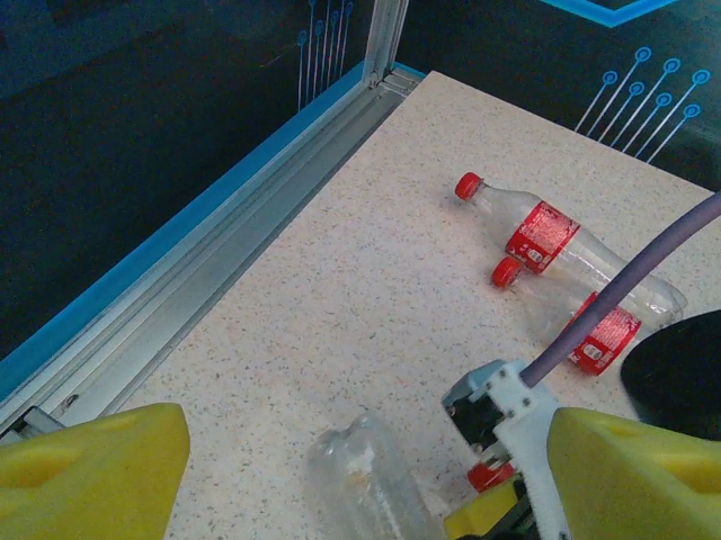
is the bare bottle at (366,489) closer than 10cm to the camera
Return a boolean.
false
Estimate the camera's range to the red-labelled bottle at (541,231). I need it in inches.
About 16.7in from the camera.
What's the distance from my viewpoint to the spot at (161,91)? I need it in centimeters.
Estimated at 34.7cm.
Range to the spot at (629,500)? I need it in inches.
2.6in from the camera.
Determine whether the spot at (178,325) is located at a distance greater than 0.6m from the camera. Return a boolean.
false
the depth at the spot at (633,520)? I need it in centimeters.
It's 6.5cm away.
